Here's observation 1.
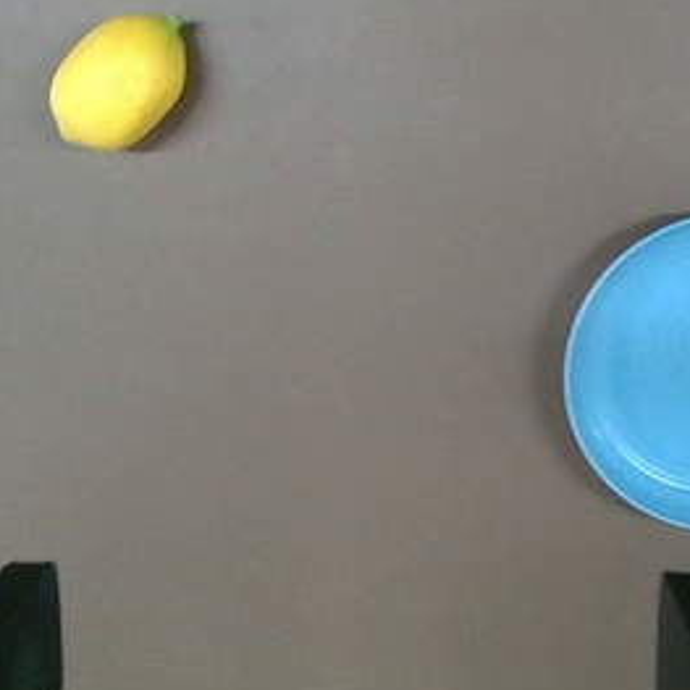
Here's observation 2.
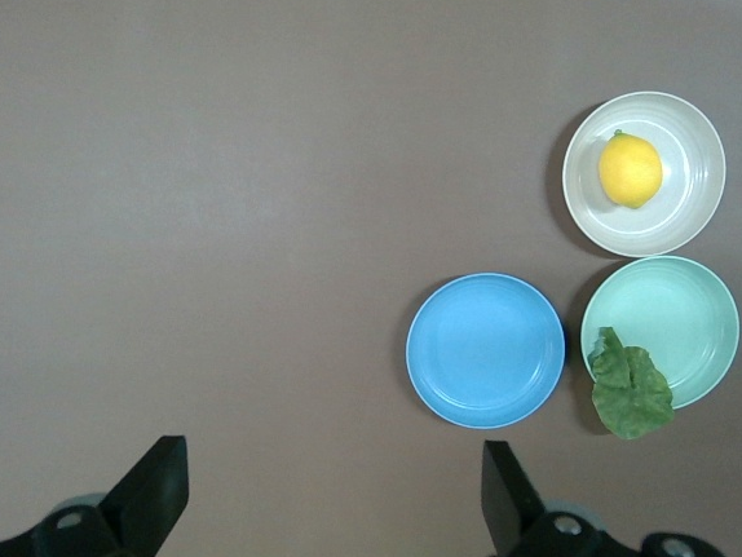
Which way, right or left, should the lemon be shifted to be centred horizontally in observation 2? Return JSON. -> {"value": "left"}
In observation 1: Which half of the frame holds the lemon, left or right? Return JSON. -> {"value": "left"}
